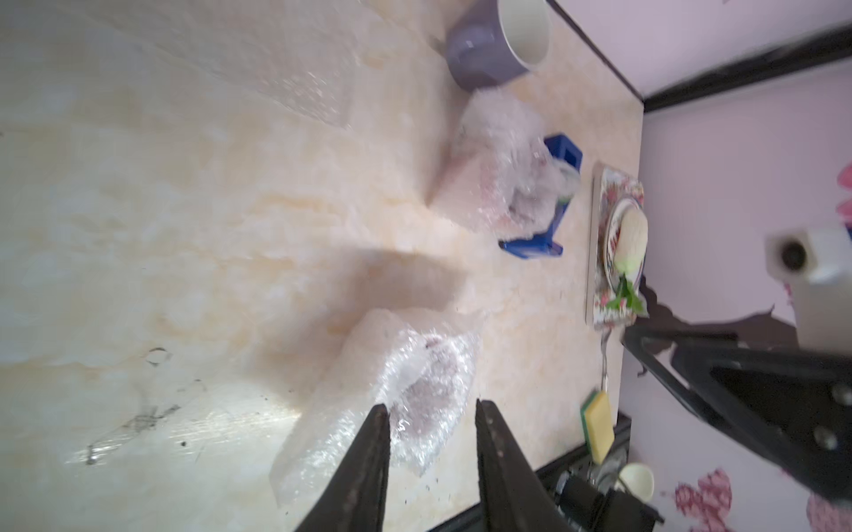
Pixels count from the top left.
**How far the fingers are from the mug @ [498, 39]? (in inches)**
12.5 inches.

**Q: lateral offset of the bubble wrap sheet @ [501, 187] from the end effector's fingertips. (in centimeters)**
Right 6.8 centimeters.

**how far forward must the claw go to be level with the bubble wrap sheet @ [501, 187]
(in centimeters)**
20.7 centimeters.

